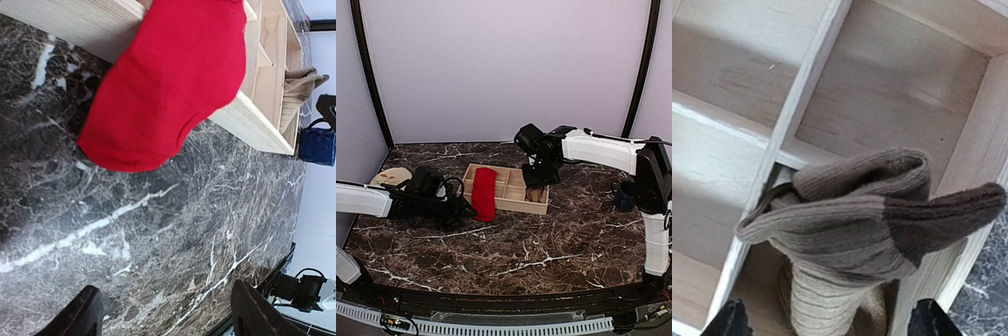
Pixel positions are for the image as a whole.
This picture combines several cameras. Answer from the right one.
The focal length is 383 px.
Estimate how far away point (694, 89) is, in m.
0.166
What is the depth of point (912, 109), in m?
0.169
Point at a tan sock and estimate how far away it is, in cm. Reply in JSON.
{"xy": [849, 230], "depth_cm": 9.8}
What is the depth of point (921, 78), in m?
0.167
